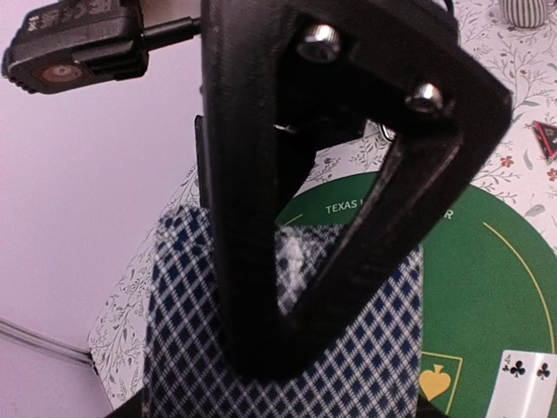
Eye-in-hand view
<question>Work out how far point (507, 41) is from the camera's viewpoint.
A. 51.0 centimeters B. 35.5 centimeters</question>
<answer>B. 35.5 centimeters</answer>
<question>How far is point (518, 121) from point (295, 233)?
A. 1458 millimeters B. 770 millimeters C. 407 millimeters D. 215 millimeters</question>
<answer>C. 407 millimeters</answer>
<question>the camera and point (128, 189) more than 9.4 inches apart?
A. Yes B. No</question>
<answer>A. Yes</answer>
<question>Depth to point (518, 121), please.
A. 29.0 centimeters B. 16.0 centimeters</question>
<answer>A. 29.0 centimeters</answer>
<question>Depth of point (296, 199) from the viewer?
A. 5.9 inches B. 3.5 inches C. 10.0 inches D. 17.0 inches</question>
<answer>D. 17.0 inches</answer>
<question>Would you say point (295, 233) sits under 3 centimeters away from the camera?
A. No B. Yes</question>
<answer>A. No</answer>
